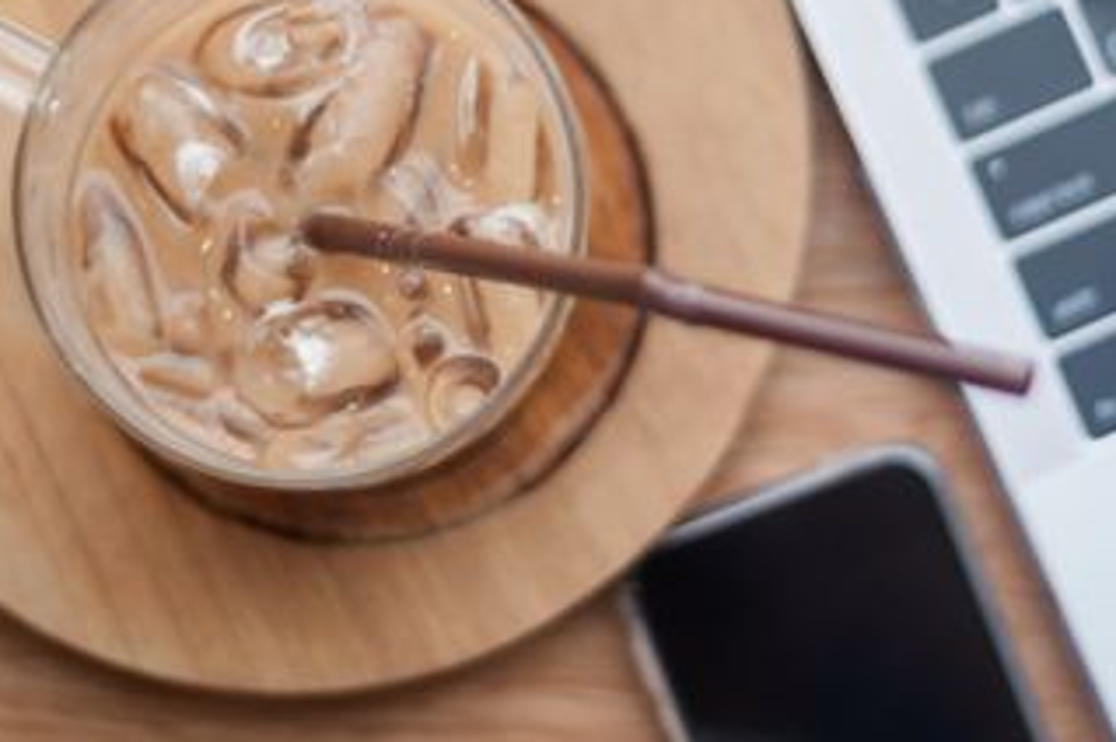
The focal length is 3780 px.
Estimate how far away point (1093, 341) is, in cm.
64.7
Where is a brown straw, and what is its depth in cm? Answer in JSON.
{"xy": [666, 299], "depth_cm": 56.4}
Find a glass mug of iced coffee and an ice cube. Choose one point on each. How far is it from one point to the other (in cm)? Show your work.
Glass mug of iced coffee: pixel (236, 180), depth ≈ 65.2 cm
Ice cube: pixel (117, 271), depth ≈ 64.9 cm
Difference across the image ≈ 2.5 cm
Depth difference = 65.2 - 64.9 = 0.3 cm
Straight-line distance = sqrt(difference across the image^2 + depth difference^2) = sqrt(2.5^2 + 0.3^2) = 2.5 cm
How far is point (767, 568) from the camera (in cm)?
65.9
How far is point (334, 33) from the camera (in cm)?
65.6
